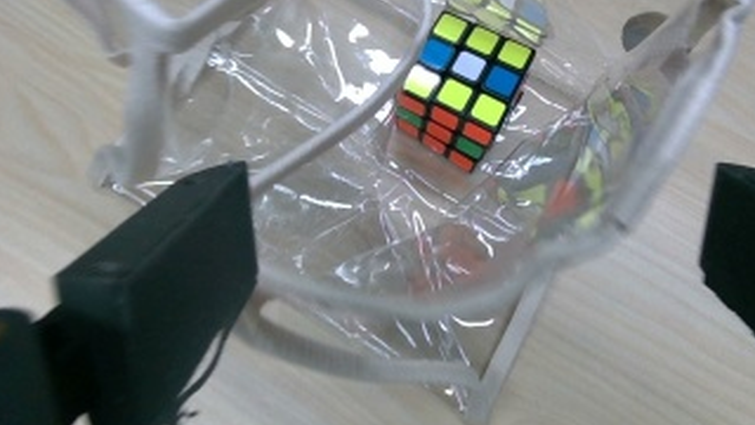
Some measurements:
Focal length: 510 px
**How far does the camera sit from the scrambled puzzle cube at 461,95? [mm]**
272 mm

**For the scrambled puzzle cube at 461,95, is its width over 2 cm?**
yep

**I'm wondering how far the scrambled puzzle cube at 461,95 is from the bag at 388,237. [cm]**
9 cm

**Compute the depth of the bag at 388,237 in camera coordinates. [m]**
0.29 m

